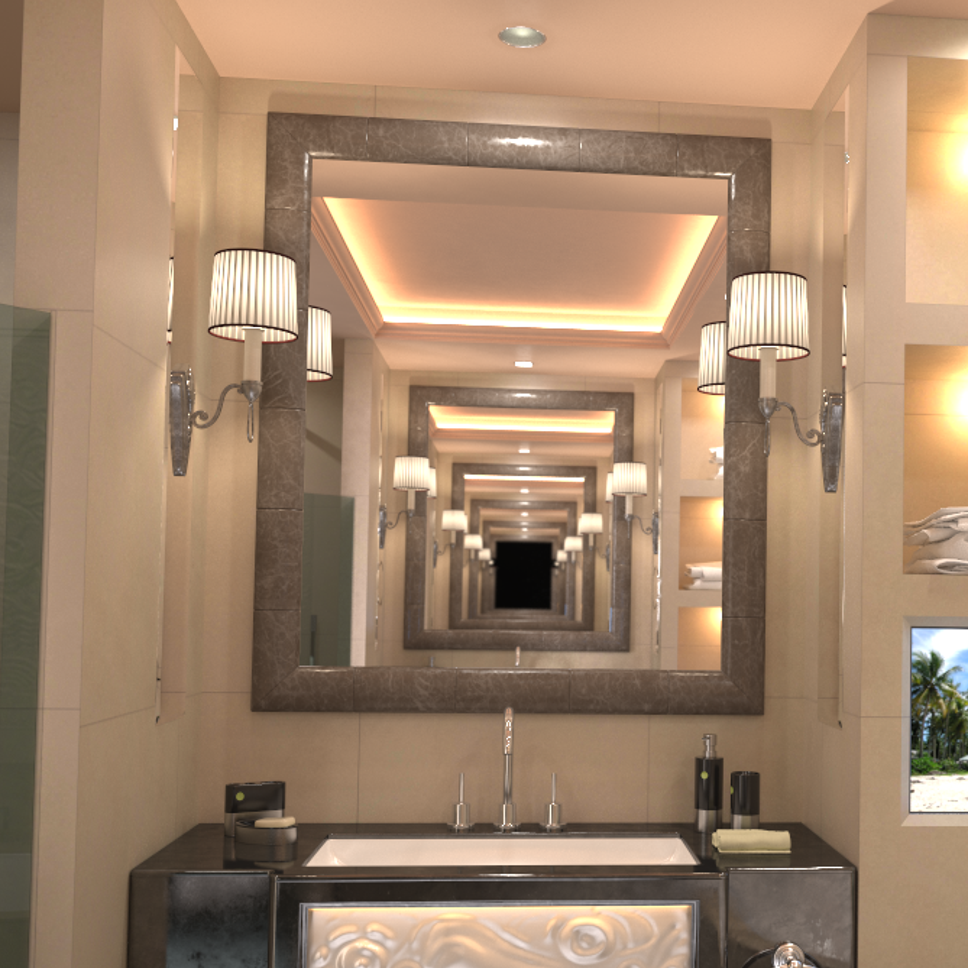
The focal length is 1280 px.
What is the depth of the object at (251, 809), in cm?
267.0
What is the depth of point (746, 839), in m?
2.564
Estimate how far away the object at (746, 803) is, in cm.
272.4
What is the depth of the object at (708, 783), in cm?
278.7
